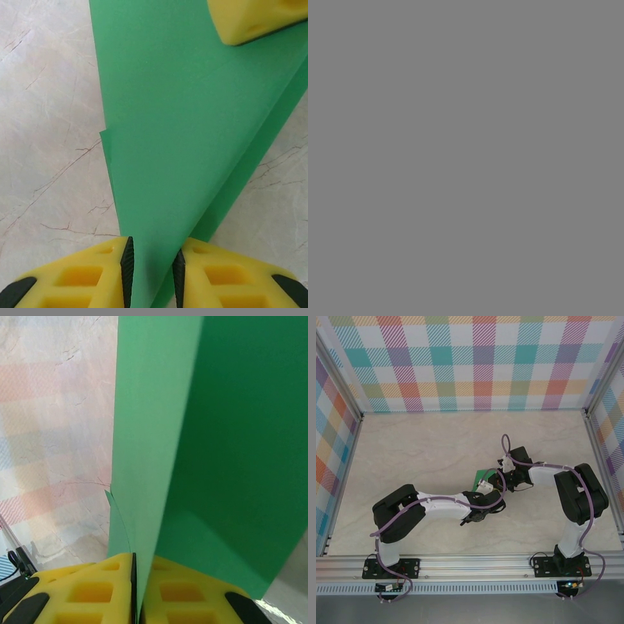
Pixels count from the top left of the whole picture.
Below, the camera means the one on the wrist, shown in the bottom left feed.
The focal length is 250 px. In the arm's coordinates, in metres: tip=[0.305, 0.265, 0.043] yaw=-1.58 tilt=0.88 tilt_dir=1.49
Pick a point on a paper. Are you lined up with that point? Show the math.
Paper: at (238, 444)
Where the gripper would land, going straight down: (181, 537)
Error right in the picture: about 0.019 m
Error up in the picture: about 0.046 m
Picture right, in the arm's axes = (cos(yaw), sin(yaw)) = (cos(-1.58), sin(-1.58)) = (-0.009, -1.000)
Picture up, in the arm's axes = (-sin(yaw), cos(yaw)) = (1.000, -0.009)
Move = error right * picture right + error up * picture up = 0.019 * (-0.009, -1.000) + 0.046 * (1.000, -0.009) = (0.046, -0.019) m
New position = tip + move = (0.305, 0.265) + (0.046, -0.019) = (0.351, 0.246) m
Length of the move = sqrt(0.046^2 + (-0.019)^2) = 0.050 m
Lined up (within 0.02 m)? 0.050 >= 0.02, so no
